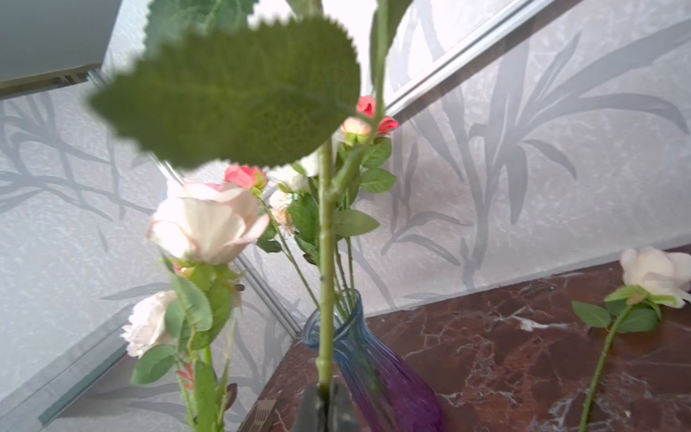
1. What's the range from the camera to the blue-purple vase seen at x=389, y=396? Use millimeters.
Somewhere near 436 millimeters.
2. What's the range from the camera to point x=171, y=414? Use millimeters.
Somewhere near 735 millimeters.
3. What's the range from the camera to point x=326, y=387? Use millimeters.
Somewhere near 88 millimeters.
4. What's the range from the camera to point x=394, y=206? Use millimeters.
Somewhere near 695 millimeters.
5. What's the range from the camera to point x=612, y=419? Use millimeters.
Somewhere near 363 millimeters.
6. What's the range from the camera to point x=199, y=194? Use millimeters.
Somewhere near 188 millimeters.
